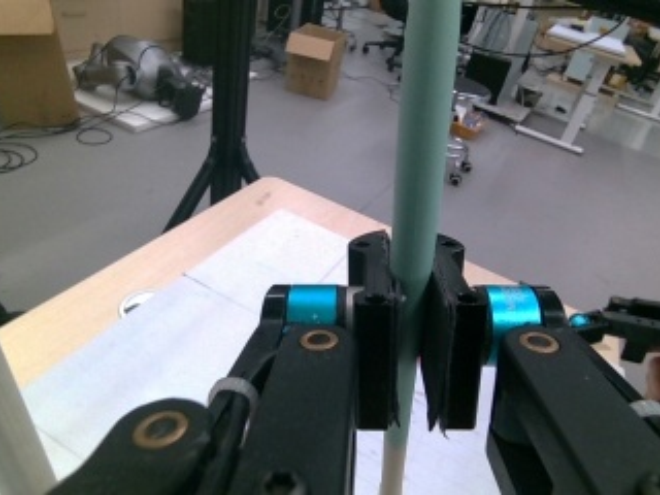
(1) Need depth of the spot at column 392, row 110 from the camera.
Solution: 303.3 cm
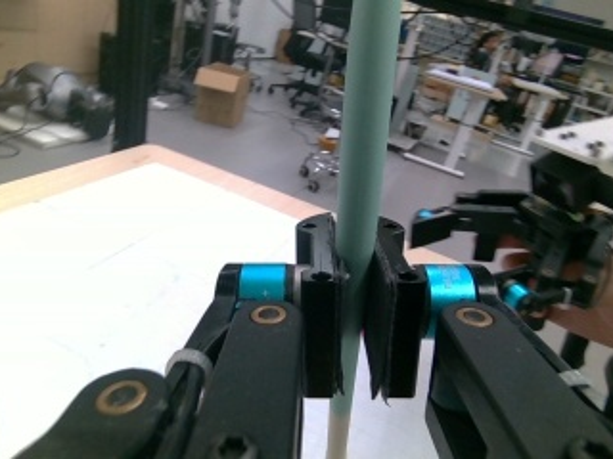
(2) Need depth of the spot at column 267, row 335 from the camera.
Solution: 6.4 cm
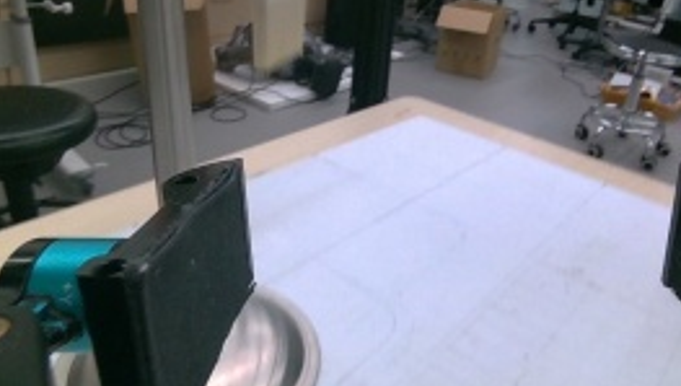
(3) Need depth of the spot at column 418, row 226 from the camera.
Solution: 49.3 cm
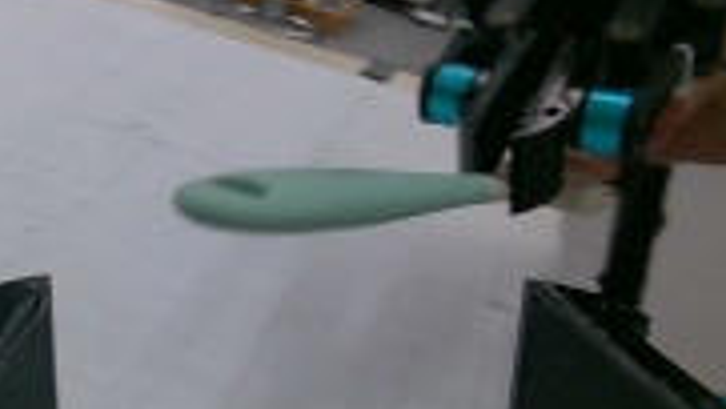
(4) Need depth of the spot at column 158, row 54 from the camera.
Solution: 52.5 cm
